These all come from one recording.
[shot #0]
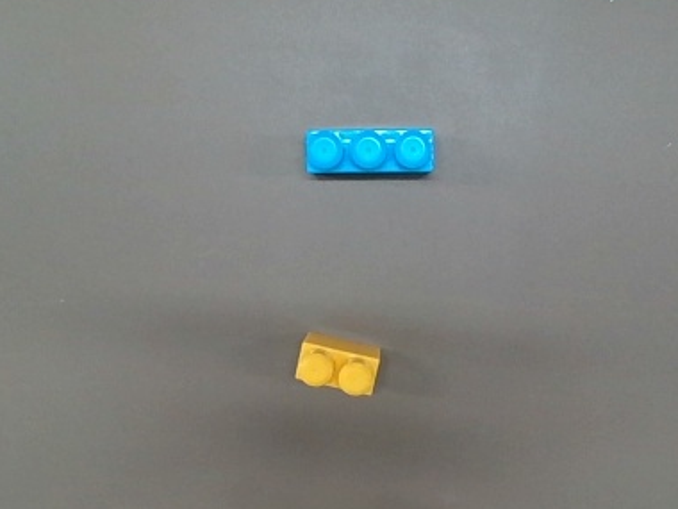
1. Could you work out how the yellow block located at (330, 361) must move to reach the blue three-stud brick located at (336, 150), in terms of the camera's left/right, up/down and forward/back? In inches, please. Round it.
right 0; up 6; back 2
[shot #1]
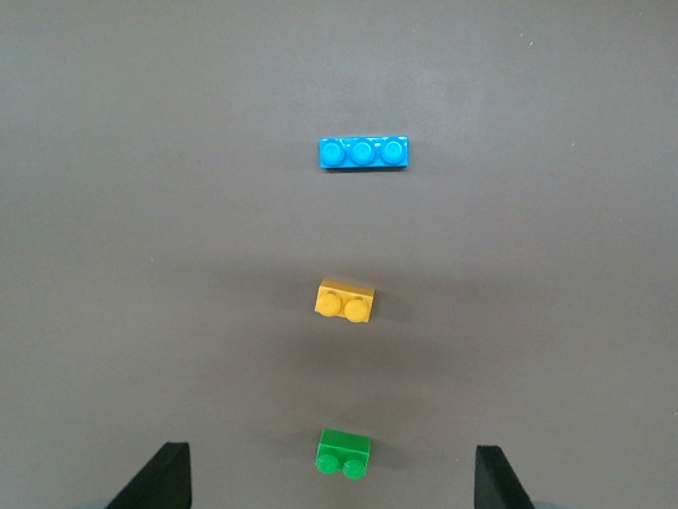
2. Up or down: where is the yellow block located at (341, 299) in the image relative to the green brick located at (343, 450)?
up
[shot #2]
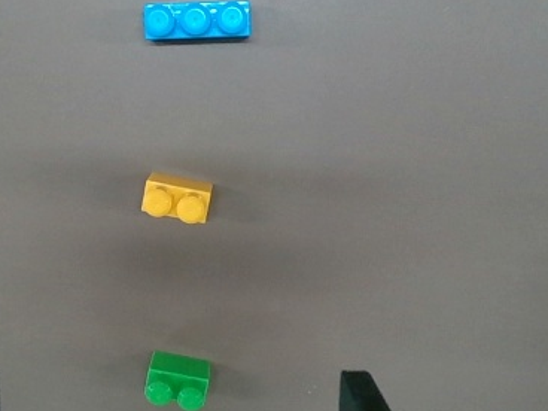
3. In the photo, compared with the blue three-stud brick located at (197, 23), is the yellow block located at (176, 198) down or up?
down
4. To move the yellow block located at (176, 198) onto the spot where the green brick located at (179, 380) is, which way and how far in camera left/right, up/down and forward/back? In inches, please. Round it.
right 0; down 7; forward 1
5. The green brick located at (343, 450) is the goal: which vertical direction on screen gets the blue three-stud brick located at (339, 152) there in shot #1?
down
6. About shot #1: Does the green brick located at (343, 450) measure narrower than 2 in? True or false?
False
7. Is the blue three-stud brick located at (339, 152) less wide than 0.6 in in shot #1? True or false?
False
